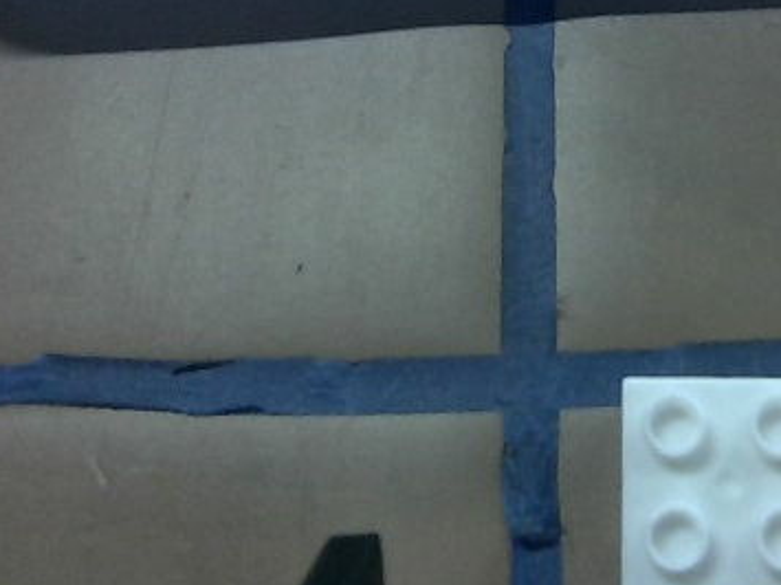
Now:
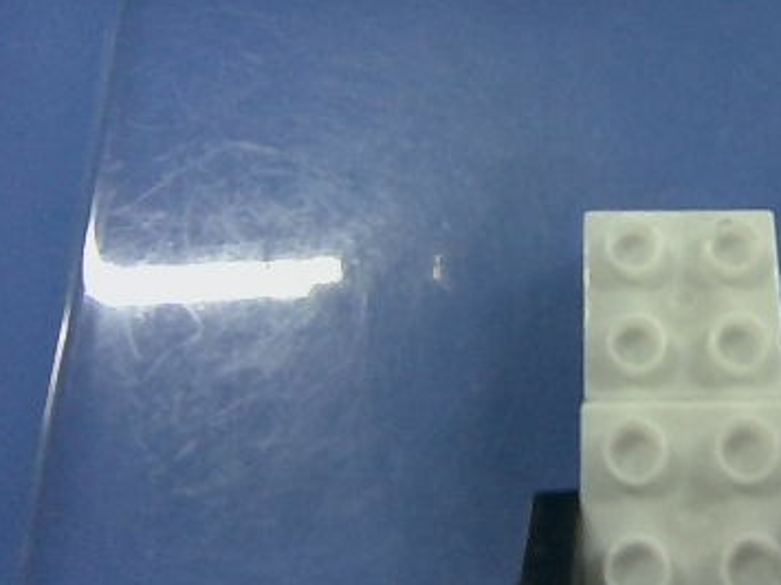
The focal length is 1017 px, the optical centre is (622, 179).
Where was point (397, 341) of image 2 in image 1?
out of view
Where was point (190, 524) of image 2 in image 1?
out of view
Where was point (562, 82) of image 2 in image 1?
out of view
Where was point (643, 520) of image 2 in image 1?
moved
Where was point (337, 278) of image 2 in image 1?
out of view
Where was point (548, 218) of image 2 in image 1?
out of view
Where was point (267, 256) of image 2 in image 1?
out of view
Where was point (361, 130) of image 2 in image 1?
out of view
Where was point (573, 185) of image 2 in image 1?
out of view
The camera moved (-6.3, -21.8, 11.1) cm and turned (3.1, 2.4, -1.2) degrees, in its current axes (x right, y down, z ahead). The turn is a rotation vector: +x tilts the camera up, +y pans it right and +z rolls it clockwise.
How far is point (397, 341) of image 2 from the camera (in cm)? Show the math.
Match in image 1: out of view, so can't triangulate
Depth ~ 17.9 cm
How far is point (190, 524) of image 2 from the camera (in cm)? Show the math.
Match in image 1: out of view, so can't triangulate
Depth ~ 16.5 cm
